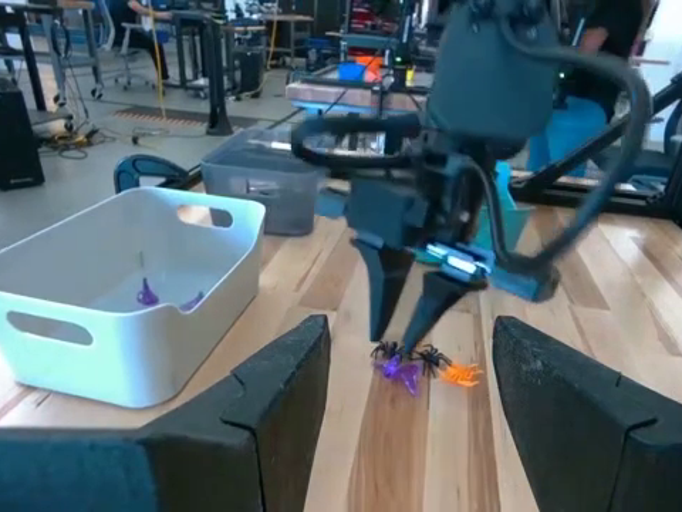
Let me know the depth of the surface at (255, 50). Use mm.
4733 millimeters

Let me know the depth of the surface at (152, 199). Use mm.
450 millimeters

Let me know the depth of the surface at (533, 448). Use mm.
82 millimeters

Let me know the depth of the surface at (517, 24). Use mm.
212 millimeters

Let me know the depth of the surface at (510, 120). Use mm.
218 millimeters

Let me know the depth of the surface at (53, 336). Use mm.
302 millimeters

